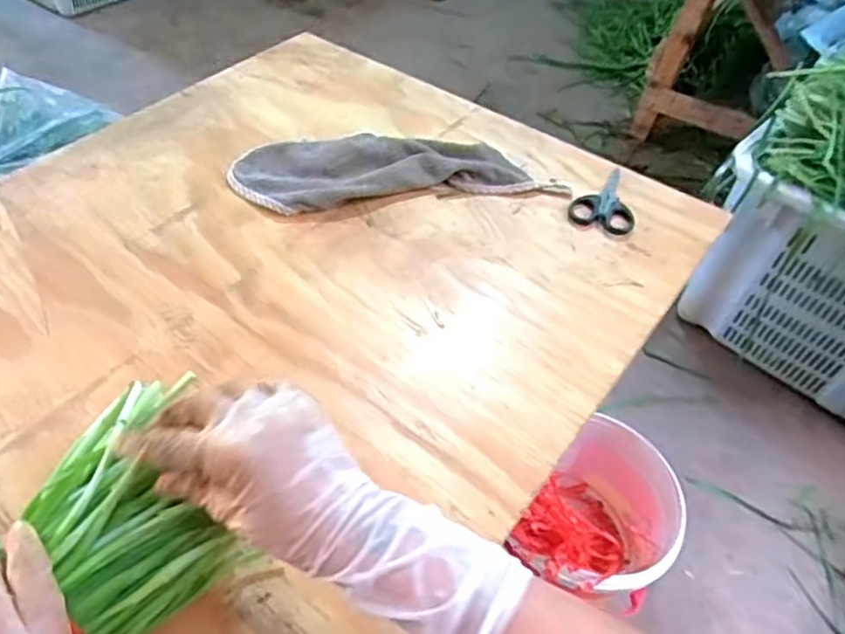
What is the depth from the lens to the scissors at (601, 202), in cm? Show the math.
Opposite edges: (567, 216), (634, 216)
Physical size across the view ≈ 7.0 cm
Apparent size = 634 − 567 = 67 px
Focal length ≈ 630 px
Distance from the camera = focal length × physical size ÷ apparent size = 630 × 7.0 ÷ 67 = 65.8 cm
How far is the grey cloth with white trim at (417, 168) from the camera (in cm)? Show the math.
Opposite edges: (226, 174), (568, 193)
Physical size across the view ≈ 36.0 cm
Apparent size = √((568 − 226)² + (193 − 174)²) = 343 px
Distance from the camera = focal length × physical size ÷ apparent size = 630 × 36.0 ÷ 343 = 66.1 cm
